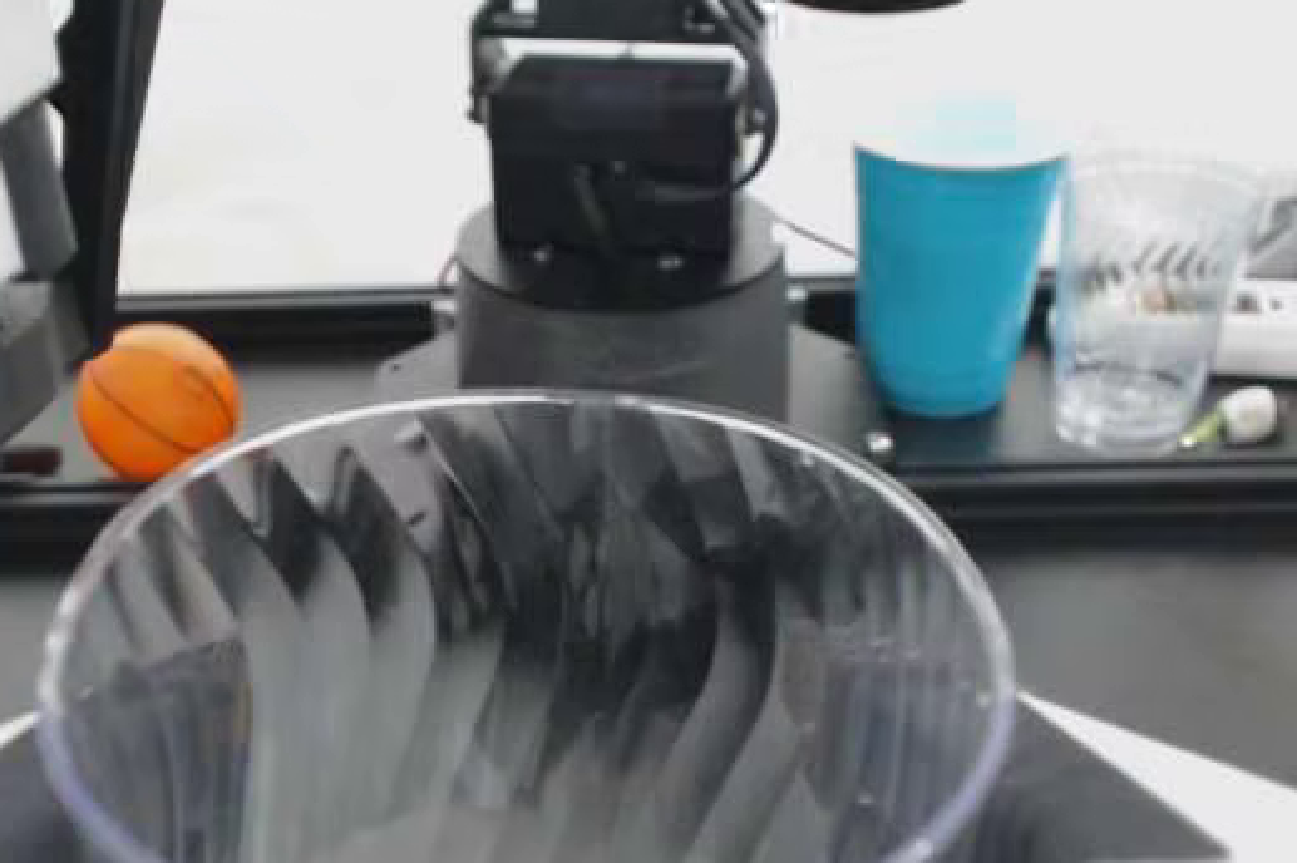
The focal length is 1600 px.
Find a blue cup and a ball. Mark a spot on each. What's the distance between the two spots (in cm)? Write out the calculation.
Blue cup: at (954, 199), depth: about 60.1 cm
Ball: at (156, 400), depth: about 61.4 cm
Offset across the image: about 31.2 cm
Depth offset = 61.4 - 60.1 = 1.3 cm
Distance = sqrt(offset across the image^2 + depth offset^2) = sqrt(31.2^2 + 1.3^2) = 31.2 cm
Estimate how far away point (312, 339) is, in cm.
74.3
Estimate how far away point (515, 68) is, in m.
0.53
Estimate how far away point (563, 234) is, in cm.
57.7
